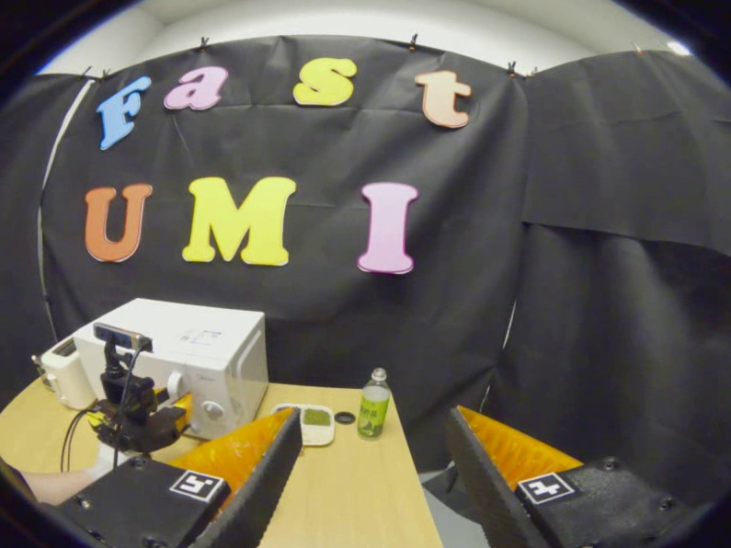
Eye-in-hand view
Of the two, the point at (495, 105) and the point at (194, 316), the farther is the point at (495, 105).
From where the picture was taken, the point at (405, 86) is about 0.825 m away.
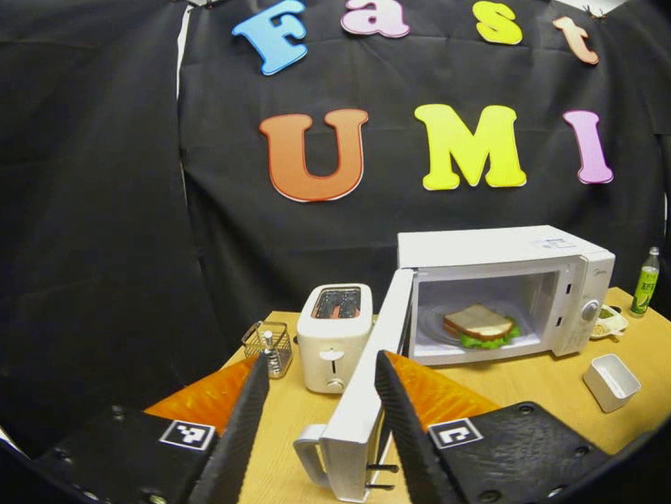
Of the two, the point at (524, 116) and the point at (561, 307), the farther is the point at (524, 116).
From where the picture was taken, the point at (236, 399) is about 0.095 m away.
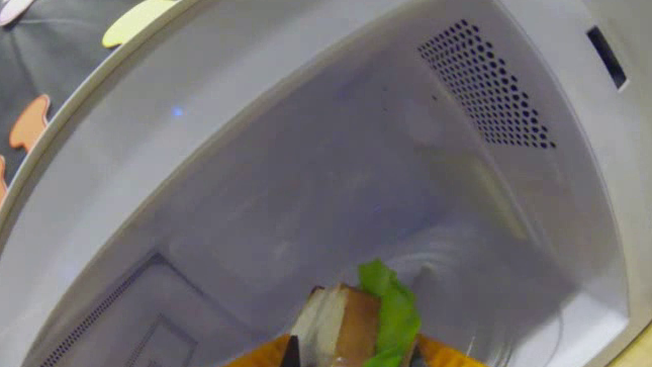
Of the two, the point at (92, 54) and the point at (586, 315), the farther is the point at (92, 54).
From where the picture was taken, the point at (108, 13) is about 0.453 m away.
